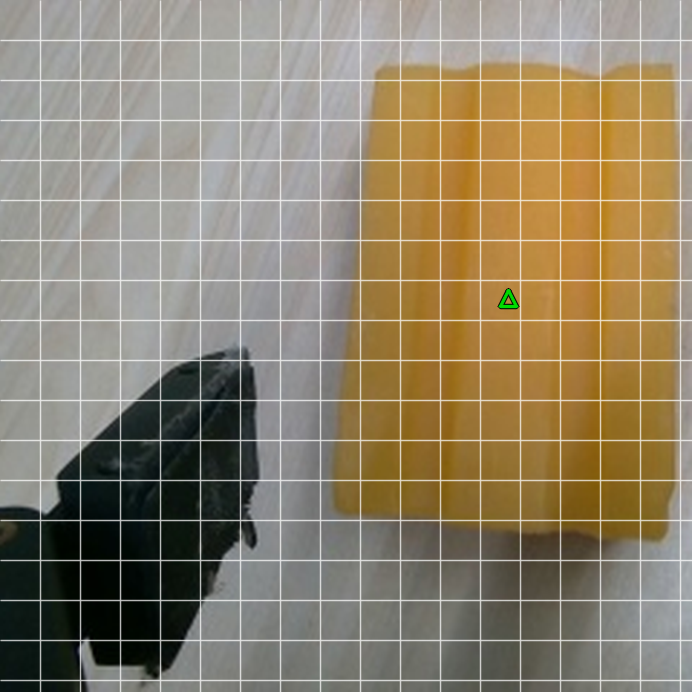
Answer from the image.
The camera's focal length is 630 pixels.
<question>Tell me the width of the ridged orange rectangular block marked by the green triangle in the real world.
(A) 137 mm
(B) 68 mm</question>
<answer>(B) 68 mm</answer>
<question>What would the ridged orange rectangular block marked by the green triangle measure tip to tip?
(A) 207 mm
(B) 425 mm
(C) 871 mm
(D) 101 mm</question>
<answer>(D) 101 mm</answer>
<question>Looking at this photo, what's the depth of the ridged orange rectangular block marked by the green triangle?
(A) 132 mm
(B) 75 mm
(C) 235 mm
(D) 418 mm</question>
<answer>(A) 132 mm</answer>
